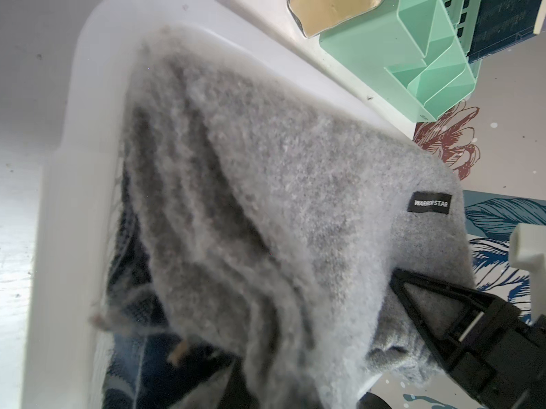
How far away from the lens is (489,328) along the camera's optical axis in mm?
160

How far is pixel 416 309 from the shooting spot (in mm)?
195

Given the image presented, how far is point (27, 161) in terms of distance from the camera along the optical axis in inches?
5.23

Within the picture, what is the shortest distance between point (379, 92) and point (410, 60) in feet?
0.314

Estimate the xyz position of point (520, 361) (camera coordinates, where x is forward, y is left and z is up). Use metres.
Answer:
(0.142, -0.149, -0.089)

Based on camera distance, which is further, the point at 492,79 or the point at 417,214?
the point at 492,79

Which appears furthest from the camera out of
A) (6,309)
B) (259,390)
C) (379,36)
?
(379,36)

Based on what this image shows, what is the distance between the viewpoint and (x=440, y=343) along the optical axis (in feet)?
0.590

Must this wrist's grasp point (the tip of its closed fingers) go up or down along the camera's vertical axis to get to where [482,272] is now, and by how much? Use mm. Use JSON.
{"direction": "down", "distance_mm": 77}

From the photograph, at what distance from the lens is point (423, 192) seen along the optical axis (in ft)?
0.708

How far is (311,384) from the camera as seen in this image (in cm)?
8.7

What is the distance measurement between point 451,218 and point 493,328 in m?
0.094

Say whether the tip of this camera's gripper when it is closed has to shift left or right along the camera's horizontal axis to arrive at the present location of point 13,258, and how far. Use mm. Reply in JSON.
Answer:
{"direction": "left", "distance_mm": 156}

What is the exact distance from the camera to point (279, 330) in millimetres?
90

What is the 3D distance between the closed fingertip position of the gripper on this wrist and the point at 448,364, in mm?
157

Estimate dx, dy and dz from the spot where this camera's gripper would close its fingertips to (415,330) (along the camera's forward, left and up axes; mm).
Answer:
(99, -120, -50)

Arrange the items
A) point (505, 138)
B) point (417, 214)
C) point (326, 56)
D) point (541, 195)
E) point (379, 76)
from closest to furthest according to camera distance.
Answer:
point (417, 214)
point (326, 56)
point (379, 76)
point (541, 195)
point (505, 138)

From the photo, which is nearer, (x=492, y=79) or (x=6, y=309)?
(x=6, y=309)

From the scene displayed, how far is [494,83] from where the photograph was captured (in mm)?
471

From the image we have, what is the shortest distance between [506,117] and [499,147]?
0.056 m

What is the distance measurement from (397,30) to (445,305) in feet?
0.784

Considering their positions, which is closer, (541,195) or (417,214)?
(417,214)

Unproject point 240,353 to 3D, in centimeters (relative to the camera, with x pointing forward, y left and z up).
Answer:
(9.6, 1.4, -5.8)

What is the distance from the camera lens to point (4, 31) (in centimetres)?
11.8

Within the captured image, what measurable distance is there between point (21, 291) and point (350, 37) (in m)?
0.340

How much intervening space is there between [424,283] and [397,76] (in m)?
0.273

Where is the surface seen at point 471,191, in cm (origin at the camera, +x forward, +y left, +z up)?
(48.6, -41.5, 2.7)
